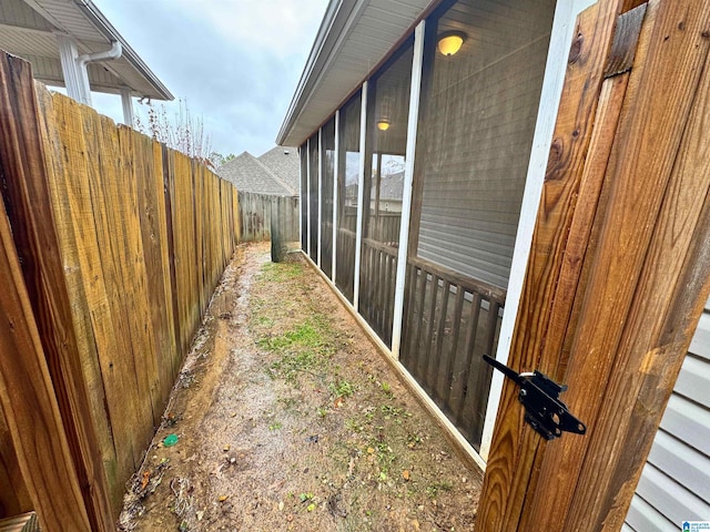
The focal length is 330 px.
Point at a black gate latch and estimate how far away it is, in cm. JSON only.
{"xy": [541, 402], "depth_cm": 53.0}
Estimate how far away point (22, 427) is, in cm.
52.9
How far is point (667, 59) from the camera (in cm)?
46.9
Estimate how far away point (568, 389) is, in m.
0.520
